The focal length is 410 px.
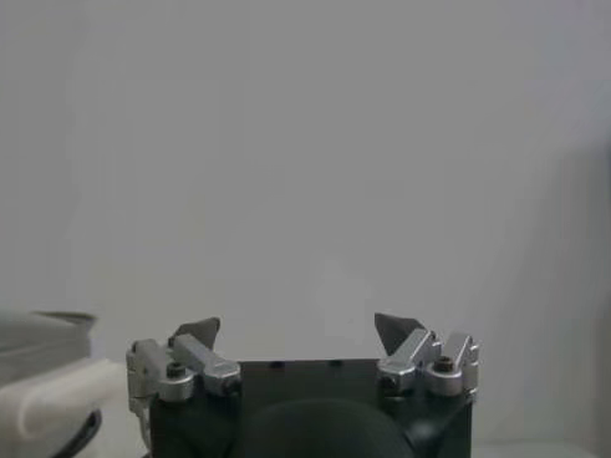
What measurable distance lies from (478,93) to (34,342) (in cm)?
64.1

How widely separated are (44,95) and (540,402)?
85.7cm

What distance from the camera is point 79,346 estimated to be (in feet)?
0.830

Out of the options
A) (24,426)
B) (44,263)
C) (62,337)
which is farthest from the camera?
(44,263)

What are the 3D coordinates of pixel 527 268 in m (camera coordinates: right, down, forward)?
(0.324, 0.058, 0.612)

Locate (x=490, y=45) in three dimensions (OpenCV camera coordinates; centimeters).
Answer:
(28.2, -28.0, 63.9)

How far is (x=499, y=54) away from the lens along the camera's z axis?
63.9 cm

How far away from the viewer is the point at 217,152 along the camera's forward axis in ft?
1.979

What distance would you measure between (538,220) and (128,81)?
2.114 ft

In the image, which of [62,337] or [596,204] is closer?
[62,337]

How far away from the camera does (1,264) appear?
57.4cm

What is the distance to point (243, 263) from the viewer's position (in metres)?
0.594

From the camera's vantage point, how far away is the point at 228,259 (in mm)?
593

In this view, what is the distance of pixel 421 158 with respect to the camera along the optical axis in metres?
0.618

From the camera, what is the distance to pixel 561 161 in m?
0.630

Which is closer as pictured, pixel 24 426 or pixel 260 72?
pixel 24 426

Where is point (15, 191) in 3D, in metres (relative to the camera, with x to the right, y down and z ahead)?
(-0.429, -0.056, 0.583)

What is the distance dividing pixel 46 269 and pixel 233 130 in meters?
0.341

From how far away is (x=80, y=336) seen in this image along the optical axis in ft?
0.843

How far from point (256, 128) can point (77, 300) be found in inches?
14.29

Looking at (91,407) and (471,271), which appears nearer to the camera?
(91,407)

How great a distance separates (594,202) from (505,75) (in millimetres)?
232

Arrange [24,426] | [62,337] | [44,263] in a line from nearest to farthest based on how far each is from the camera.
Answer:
[24,426] < [62,337] < [44,263]
